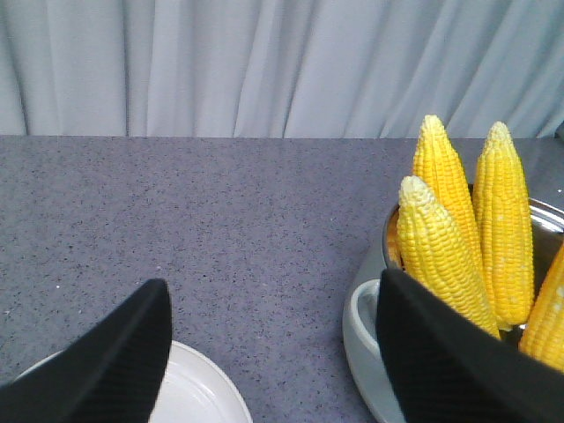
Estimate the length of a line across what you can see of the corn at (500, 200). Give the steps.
True size: about 17.2 cm
Edges: (490, 130), (518, 323)
Apparent size = sqrt((518 - 490)^2 + (323 - 130)^2) = 195 px
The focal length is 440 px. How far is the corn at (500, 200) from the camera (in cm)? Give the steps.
Depth = focal length * true size / apparent size = 440 * 17.2 / 195 = 38.8 cm
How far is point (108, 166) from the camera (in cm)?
58.1
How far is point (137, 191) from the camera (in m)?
0.552
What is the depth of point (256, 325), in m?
0.424
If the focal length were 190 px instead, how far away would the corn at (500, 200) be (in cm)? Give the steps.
Depth = focal length * true size / apparent size = 190 * 17.2 / 195 = 16.8 cm
